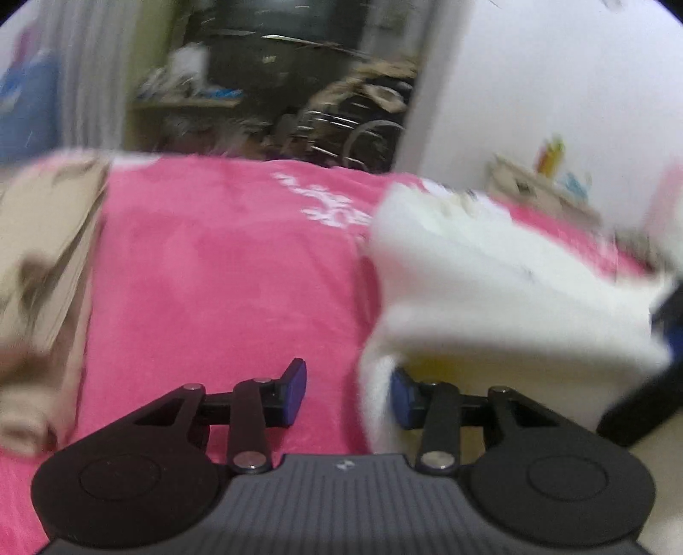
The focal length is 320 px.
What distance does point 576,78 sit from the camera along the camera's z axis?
105.0cm

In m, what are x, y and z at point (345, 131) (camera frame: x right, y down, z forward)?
(-0.002, -0.975, 1.733)

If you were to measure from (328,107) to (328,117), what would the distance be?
64mm

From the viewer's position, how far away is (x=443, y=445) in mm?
65

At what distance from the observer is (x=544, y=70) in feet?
3.695

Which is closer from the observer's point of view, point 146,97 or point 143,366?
point 143,366

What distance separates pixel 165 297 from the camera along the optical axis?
0.175m

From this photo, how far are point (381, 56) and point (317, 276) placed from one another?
268.5 centimetres

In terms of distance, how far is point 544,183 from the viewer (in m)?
1.217

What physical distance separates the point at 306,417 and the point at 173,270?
136 millimetres

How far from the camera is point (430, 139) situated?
140.7cm

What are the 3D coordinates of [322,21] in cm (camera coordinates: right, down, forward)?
(-21.0, -243.3, 206.5)

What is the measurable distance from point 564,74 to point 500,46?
41.1 centimetres

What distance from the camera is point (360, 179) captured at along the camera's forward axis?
435 mm

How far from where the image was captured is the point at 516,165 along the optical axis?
4.434ft

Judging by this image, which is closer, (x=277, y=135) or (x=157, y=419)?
(x=157, y=419)

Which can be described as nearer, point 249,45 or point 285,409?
point 285,409

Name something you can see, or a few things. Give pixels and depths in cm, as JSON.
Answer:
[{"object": "bright pink fleece blanket", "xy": [222, 273], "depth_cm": 20.9}]
